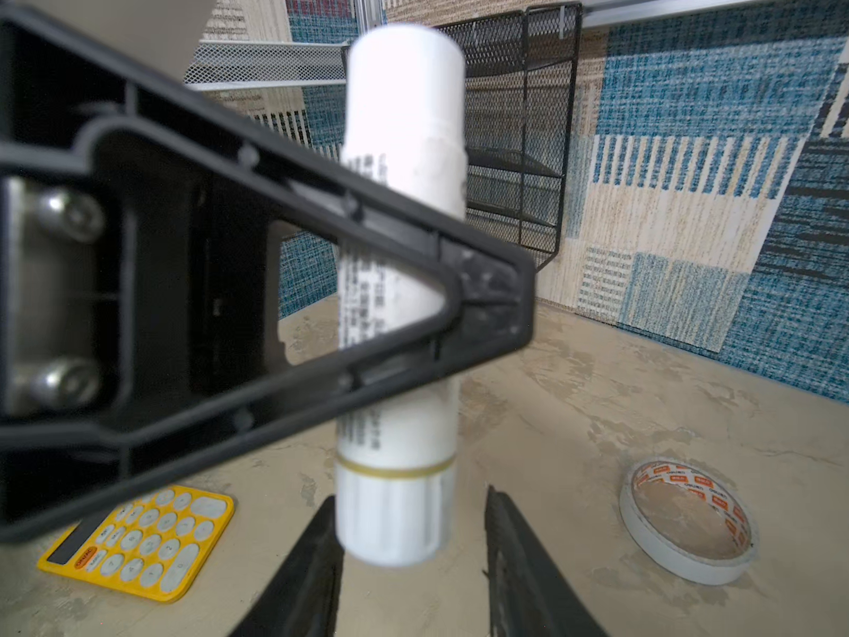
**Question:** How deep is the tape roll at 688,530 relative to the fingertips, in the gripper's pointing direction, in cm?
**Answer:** 13.0 cm

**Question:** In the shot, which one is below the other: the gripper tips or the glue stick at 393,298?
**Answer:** the gripper tips

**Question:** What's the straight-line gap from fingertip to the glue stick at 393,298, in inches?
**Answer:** 2.5 in

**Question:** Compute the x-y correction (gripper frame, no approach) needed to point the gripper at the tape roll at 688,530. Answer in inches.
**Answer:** 9.2 in to the right and 8.0 in down

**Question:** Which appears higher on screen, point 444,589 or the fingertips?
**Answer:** the fingertips

